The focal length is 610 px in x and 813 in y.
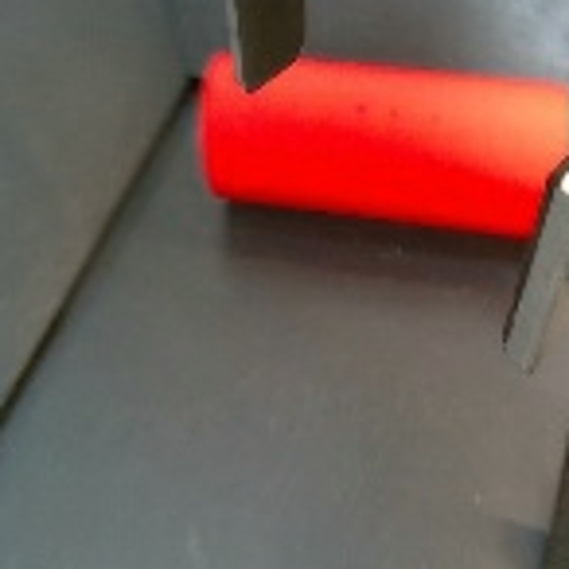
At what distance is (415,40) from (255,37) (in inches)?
5.81

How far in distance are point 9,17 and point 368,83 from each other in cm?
15.5

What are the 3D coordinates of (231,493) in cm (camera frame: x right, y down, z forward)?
(-1.9, 5.7, 22.3)

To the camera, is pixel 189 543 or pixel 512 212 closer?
pixel 189 543

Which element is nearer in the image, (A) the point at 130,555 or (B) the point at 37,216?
(A) the point at 130,555

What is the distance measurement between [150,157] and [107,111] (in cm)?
2.8

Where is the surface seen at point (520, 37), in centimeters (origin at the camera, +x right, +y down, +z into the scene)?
(11.0, -8.7, 27.6)

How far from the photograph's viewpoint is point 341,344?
0.249 m

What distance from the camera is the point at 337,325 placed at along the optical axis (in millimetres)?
254

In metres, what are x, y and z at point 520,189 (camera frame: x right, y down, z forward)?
(0.093, -0.028, 0.234)

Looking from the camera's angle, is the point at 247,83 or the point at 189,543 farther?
the point at 189,543

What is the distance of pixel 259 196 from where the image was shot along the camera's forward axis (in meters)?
0.271

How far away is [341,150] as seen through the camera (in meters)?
0.250

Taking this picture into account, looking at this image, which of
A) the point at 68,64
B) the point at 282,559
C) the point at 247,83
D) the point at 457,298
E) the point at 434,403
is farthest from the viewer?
the point at 68,64

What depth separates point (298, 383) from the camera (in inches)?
9.56

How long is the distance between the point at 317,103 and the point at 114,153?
103 millimetres

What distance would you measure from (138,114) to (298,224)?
0.091 meters

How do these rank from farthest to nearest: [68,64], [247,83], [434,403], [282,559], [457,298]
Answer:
[68,64]
[457,298]
[434,403]
[282,559]
[247,83]

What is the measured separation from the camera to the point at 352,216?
283 millimetres

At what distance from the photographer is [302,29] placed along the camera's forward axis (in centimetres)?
17.8

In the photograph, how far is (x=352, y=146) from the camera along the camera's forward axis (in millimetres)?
249

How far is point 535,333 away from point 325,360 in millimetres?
126

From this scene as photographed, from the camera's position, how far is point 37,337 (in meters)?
0.259
